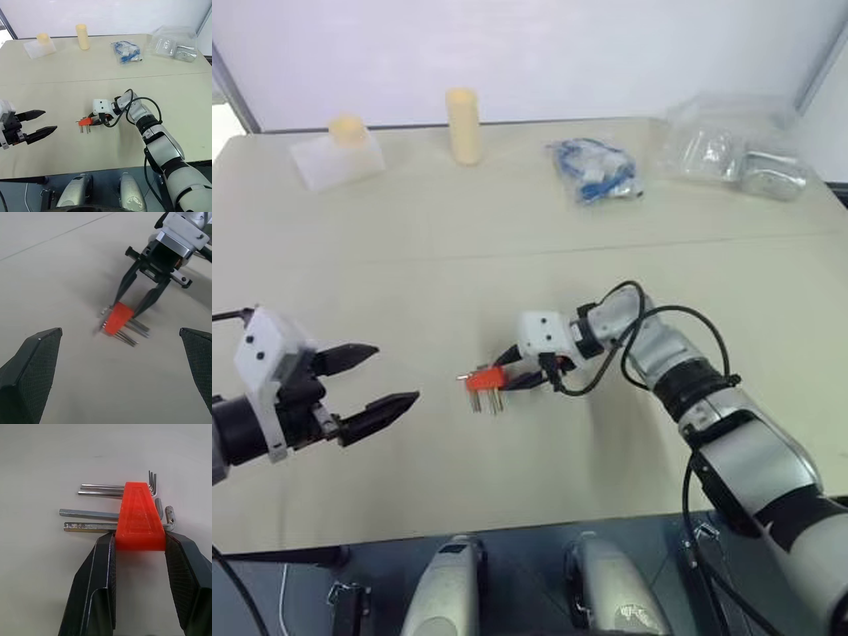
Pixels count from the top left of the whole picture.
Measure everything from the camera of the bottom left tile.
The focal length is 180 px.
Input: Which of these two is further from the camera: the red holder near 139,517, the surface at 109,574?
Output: the red holder near 139,517
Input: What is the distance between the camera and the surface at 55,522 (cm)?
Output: 11.5 cm
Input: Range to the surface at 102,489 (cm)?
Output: 12.8 cm
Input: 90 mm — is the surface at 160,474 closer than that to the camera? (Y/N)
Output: N
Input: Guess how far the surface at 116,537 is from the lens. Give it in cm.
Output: 9.0 cm
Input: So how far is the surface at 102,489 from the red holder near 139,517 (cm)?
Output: 4.4 cm
